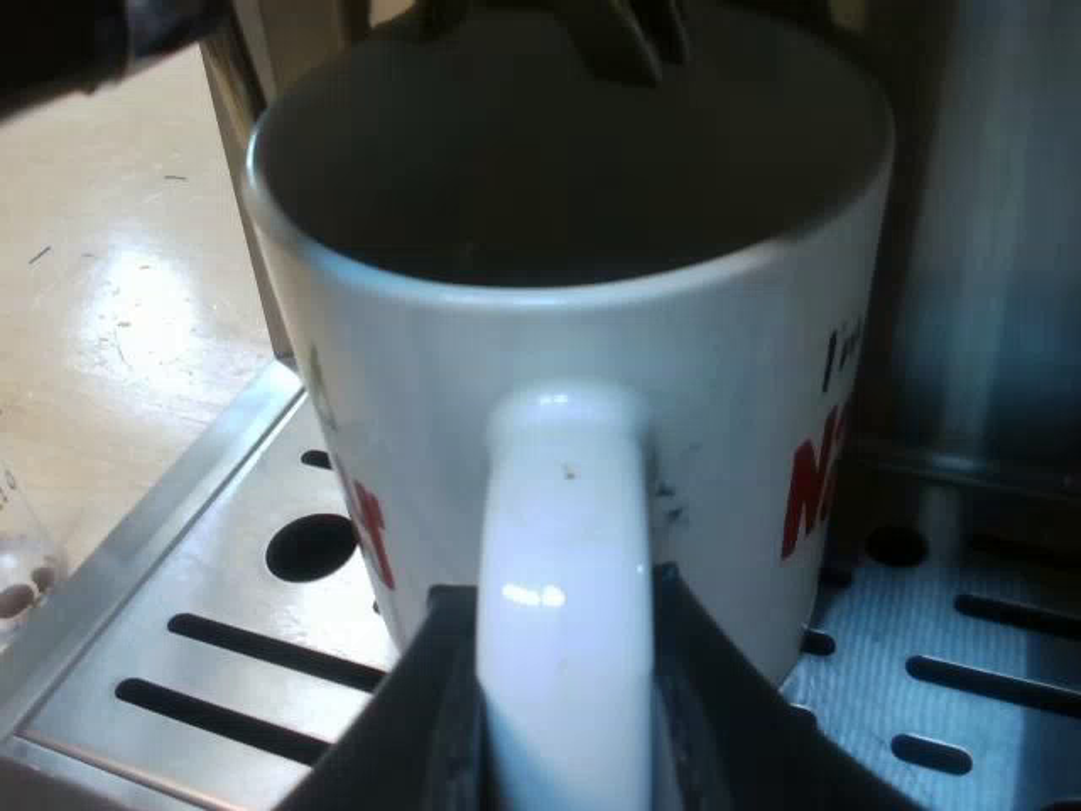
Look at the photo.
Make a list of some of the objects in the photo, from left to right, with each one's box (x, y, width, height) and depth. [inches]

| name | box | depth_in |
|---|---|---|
| silver espresso machine | [0, 0, 1081, 811] | 7.9 |
| clear plastic container | [0, 460, 68, 190] | 11.0 |

